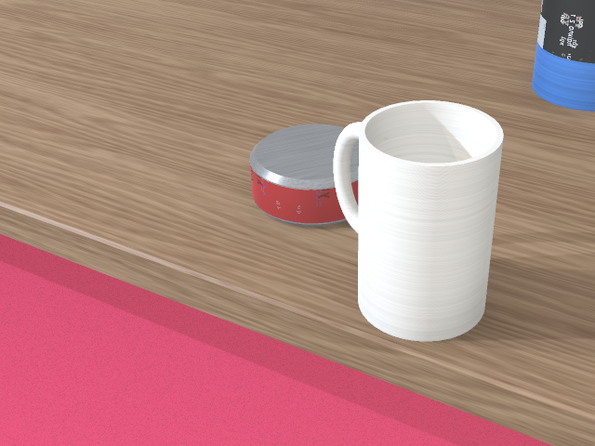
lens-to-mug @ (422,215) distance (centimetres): 42
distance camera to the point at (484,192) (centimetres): 42
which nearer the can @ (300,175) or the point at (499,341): point at (499,341)
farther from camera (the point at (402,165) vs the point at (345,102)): point at (345,102)
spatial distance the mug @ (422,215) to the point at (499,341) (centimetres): 9
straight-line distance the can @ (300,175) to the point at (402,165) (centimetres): 14
